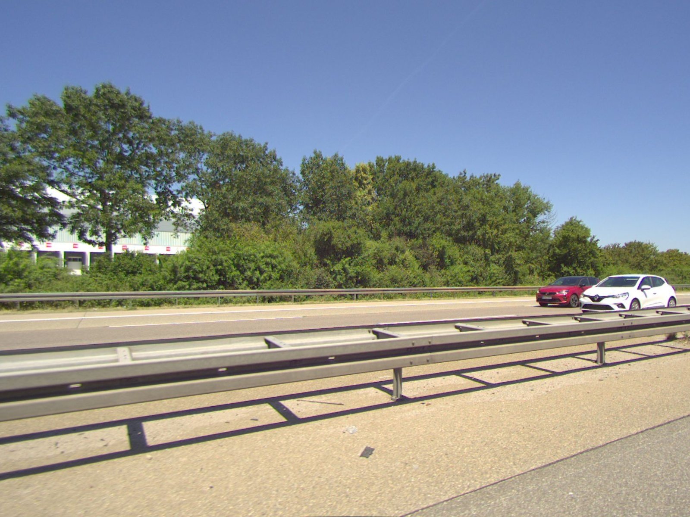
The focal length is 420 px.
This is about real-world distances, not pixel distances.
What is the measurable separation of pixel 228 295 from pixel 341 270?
23.9 feet

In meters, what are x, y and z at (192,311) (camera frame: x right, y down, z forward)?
(-5.76, 1.94, 16.29)

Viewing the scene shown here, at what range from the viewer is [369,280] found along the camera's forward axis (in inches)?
1115

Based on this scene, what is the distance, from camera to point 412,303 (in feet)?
64.8

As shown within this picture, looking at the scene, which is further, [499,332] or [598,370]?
[598,370]

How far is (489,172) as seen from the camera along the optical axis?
167ft

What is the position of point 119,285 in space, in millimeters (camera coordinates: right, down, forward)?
(-11242, 1300, 21485)

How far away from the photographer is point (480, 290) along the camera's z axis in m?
33.9

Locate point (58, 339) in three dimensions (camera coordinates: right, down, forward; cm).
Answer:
(-596, 162, 898)

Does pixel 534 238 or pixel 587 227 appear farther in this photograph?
pixel 534 238

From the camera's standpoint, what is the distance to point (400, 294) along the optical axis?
29.5 metres

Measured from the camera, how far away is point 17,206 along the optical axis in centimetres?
2989

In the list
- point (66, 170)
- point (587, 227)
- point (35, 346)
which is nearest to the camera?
point (35, 346)

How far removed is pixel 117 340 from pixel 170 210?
30124mm

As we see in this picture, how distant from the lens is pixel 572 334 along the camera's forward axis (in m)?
5.77

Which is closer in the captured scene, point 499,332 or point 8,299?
point 499,332

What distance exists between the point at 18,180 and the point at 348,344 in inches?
1372

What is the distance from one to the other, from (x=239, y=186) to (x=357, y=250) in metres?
17.9

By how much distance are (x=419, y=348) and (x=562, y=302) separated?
18.4 metres

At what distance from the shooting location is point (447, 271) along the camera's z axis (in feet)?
108

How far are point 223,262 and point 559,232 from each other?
34.4m

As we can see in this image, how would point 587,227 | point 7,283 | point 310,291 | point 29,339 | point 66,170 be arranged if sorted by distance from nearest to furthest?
point 29,339 → point 7,283 → point 310,291 → point 66,170 → point 587,227

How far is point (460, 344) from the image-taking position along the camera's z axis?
476cm
